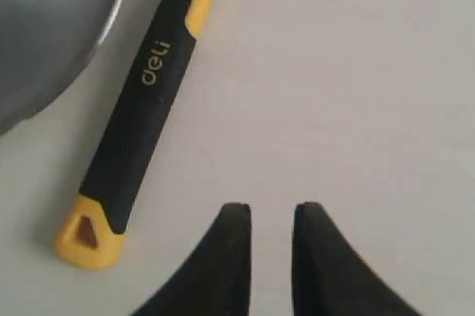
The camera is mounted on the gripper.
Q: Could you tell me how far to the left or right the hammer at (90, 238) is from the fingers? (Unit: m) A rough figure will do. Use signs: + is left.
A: +0.10
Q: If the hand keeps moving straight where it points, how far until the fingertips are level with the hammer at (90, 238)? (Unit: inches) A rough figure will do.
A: 5
